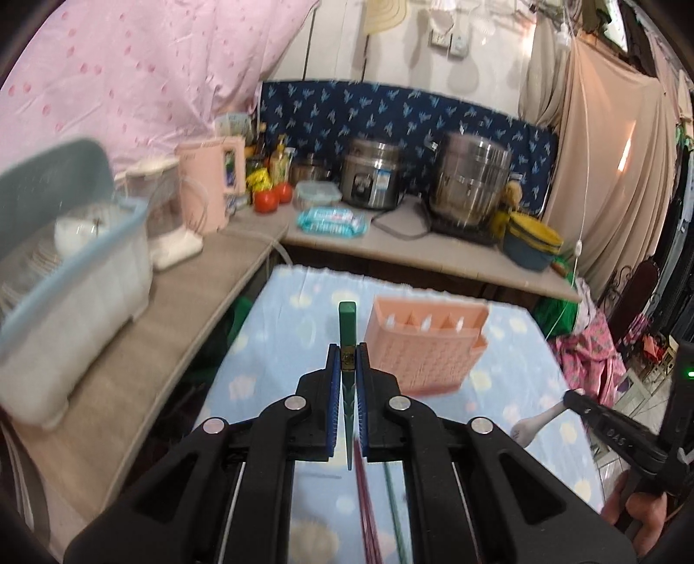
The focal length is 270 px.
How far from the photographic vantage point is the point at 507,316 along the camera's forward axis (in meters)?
0.605

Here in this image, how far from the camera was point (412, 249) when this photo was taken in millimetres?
772

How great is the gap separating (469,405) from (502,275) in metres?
0.505

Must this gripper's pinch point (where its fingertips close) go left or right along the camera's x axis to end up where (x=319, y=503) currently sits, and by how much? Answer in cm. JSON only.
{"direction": "left", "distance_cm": 3.4}

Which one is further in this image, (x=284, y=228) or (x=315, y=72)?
(x=315, y=72)

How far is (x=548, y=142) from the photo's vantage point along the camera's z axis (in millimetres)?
884

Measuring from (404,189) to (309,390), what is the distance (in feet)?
4.208

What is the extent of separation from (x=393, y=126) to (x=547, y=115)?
0.800 meters

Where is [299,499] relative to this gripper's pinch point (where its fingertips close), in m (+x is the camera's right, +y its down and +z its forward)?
(-0.057, 0.225, 0.105)

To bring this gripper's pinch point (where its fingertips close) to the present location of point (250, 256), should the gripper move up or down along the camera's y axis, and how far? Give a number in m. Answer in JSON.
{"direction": "up", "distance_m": 0.092}

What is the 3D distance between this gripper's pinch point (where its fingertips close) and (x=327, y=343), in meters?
0.331

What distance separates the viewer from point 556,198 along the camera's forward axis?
36.82 inches

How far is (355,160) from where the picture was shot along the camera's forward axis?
2.940 feet

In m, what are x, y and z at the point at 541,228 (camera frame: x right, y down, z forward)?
(0.766, -0.210, 0.841)

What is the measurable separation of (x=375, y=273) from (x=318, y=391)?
787 mm

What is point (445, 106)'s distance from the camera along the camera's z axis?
93.3cm

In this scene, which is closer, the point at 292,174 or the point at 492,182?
the point at 492,182

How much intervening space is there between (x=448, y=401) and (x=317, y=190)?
31.10 inches

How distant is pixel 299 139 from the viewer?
3.760 ft

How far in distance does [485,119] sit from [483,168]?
0.436 metres

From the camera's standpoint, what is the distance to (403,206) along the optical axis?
1.110 meters

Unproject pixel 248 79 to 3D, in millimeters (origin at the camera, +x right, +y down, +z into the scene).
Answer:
(-421, -855, 833)

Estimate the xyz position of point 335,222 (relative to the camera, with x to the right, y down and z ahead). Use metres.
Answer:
(-0.037, -0.172, 0.765)

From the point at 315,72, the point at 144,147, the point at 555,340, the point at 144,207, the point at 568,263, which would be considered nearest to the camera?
the point at 144,207

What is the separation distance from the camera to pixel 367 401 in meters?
0.079

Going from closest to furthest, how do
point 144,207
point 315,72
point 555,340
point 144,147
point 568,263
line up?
point 144,207 < point 144,147 < point 555,340 < point 315,72 < point 568,263

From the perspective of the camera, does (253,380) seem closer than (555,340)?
Yes
